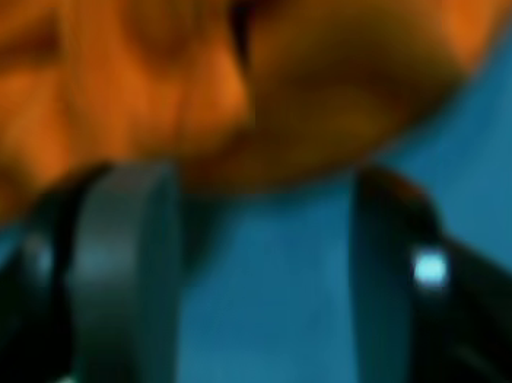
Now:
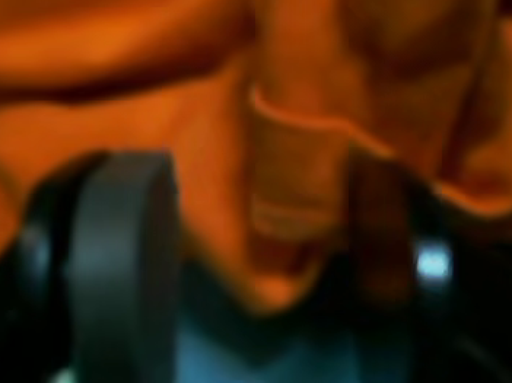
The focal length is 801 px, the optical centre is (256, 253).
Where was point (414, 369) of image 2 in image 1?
on the gripper
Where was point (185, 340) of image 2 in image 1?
hidden
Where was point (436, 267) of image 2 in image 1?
on the gripper
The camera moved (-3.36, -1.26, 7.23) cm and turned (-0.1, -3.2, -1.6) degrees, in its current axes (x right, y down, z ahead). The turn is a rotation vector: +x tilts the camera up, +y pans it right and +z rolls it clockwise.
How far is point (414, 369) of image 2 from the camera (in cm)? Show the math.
Same point in image 1: it moves with the camera, so can't triangulate
Estimated depth ≈ 8.4 cm
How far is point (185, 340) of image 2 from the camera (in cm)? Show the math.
Same point in image 1: hidden, so can't triangulate
Estimated depth ≈ 17.5 cm
